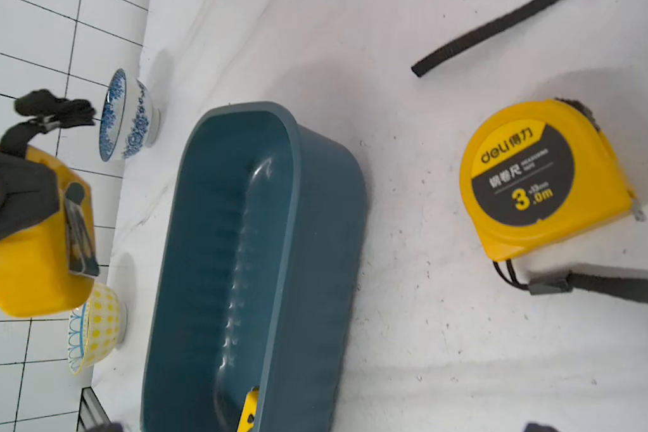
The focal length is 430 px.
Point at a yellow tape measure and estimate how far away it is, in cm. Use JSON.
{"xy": [542, 178], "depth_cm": 16.1}
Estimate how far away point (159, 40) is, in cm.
65.1
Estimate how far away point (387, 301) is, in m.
0.24
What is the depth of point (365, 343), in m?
0.25
